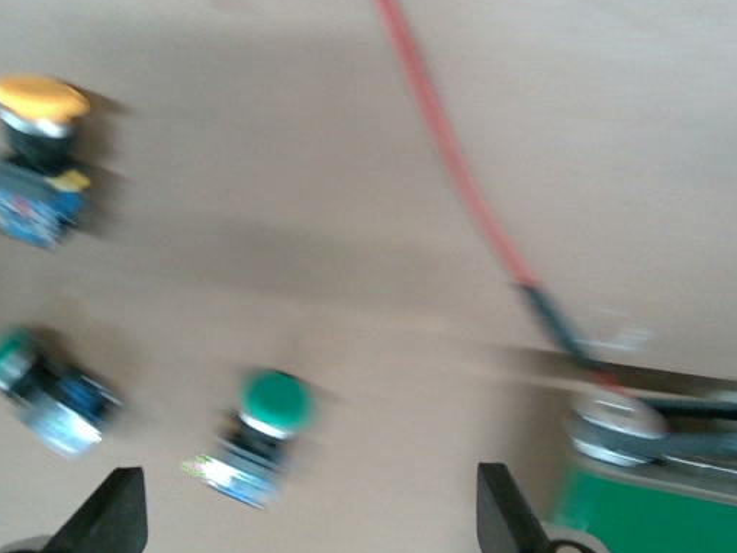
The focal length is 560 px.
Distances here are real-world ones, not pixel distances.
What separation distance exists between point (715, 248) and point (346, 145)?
18.2 cm

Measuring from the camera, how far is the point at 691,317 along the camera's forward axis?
0.284 metres

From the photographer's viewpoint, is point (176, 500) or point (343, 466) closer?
point (343, 466)

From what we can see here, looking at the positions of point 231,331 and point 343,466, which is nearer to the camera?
point 231,331

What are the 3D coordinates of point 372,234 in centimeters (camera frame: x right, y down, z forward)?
(0.2, -2.2, 28.8)

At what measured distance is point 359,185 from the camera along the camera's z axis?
0.912ft

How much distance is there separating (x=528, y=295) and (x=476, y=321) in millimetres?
30

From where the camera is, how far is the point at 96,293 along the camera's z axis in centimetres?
32.3

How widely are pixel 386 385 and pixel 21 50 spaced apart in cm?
25.9

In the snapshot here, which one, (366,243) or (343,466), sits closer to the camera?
(366,243)

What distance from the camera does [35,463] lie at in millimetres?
383

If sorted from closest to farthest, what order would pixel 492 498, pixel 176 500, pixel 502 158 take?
pixel 492 498 → pixel 502 158 → pixel 176 500

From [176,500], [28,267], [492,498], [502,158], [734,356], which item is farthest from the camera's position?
[176,500]

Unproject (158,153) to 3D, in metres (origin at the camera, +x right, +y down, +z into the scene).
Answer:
(-0.108, -0.064, 0.284)

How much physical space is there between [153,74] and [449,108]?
14.4 cm

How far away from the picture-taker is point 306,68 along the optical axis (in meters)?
0.258

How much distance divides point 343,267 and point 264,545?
0.217 m

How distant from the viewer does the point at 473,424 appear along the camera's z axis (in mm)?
327

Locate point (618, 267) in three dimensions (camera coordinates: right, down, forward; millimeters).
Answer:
(123, -4, 279)

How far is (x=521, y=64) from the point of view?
0.247 m

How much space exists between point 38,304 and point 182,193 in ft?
0.406

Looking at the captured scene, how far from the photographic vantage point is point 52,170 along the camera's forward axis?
27.2cm

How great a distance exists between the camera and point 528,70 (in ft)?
0.814
